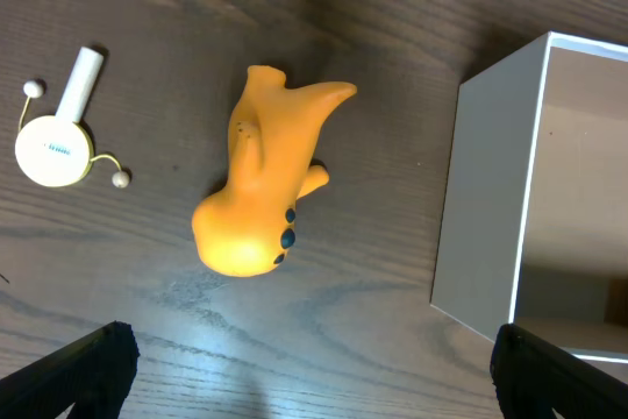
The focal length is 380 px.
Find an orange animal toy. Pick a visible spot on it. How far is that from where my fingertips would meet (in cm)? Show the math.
Where the fingertips would meet: at (305, 344), depth: about 9.5 cm
Orange animal toy: at (244, 215), depth: about 23.3 cm
Ahead = object depth - fingertip depth = 23.3 - 9.5 = 13.8 cm
Right of the fingertips: about -3.8 cm
Down from the fingertips: about -3.0 cm
Total distance = sqrt(ahead^2 + right^2 + down^2) = sqrt(13.8^2 + (-3.8)^2 + (-3.0)^2) = 14.6 cm
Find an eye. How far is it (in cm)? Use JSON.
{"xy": [288, 236], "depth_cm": 24.2}
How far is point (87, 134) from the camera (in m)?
0.28
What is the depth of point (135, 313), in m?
0.29
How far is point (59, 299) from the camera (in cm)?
27.9
